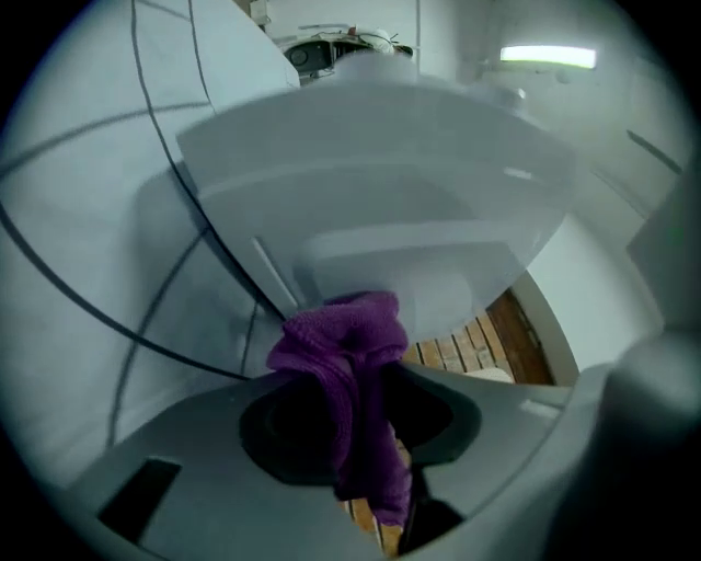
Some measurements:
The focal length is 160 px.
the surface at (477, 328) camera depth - 0.450 m.
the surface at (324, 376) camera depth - 0.075 m.
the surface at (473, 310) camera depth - 0.190 m.
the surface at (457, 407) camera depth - 0.043 m.
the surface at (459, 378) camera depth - 0.058 m.
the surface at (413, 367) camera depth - 0.076 m.
